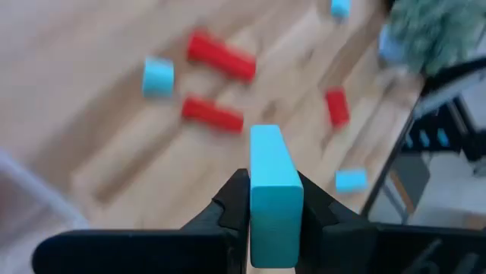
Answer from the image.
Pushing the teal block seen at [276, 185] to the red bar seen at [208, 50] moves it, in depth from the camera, farther
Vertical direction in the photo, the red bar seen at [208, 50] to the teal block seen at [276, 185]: down.
